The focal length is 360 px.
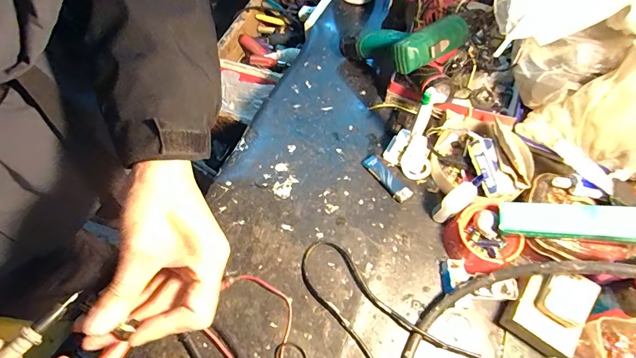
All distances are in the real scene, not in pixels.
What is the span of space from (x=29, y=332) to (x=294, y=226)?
30.7cm

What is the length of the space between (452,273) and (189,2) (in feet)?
1.36

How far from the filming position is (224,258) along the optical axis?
274mm

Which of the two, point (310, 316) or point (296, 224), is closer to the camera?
point (310, 316)

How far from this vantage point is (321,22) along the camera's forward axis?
27.29 inches

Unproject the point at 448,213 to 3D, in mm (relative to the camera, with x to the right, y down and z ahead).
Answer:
(169, 45, 462)

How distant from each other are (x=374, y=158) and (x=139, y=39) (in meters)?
0.35

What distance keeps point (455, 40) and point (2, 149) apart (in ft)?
1.85

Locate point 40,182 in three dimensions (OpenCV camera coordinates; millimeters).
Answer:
(-281, 4, 360)

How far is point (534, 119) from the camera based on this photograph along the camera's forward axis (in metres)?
0.52

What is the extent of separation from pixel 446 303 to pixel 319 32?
52.7 cm

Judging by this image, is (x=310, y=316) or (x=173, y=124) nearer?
(x=173, y=124)

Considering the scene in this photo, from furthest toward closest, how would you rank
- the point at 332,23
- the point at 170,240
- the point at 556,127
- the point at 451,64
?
the point at 332,23
the point at 451,64
the point at 556,127
the point at 170,240

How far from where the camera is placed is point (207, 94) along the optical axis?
12.61 inches

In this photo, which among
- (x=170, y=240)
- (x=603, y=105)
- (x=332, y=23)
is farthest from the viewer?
(x=332, y=23)

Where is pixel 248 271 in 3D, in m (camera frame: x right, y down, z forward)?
(-0.091, 0.120, 0.466)

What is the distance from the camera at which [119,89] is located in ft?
0.93

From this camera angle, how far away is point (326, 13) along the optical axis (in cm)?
70.2

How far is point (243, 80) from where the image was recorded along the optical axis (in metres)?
0.74

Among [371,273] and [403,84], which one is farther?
[403,84]

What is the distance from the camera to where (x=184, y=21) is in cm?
30.4

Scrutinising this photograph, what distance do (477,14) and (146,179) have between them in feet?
1.69

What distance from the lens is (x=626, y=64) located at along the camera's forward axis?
1.351ft
